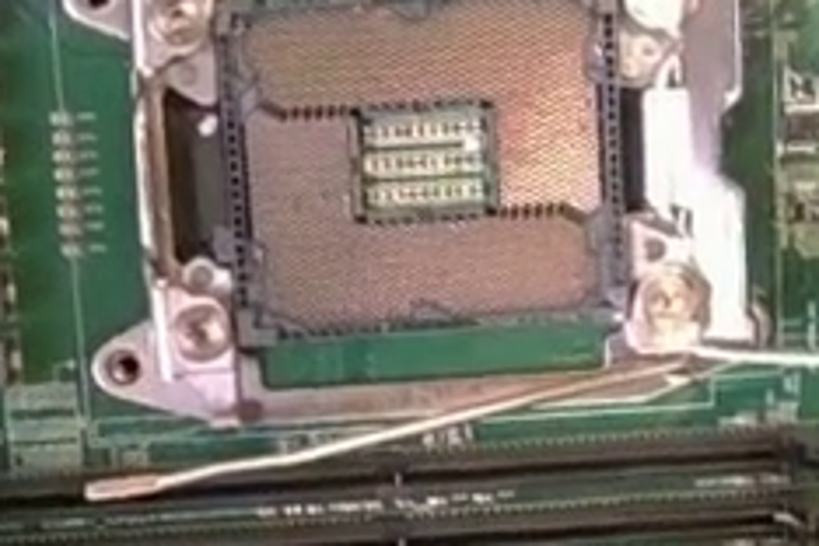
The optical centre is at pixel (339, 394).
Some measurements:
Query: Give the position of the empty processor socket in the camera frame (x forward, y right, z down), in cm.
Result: (20.6, 1.0, -3.4)
